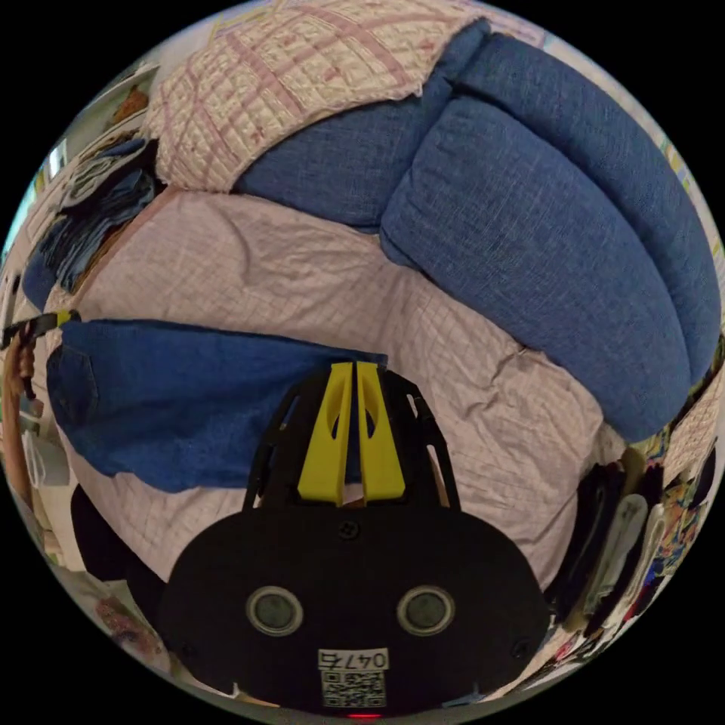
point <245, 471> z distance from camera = 10.3 inches
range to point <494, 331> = 16.9 inches
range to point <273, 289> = 14.6 inches
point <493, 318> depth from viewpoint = 16.1 inches
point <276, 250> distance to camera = 15.9 inches
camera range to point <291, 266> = 15.6 inches
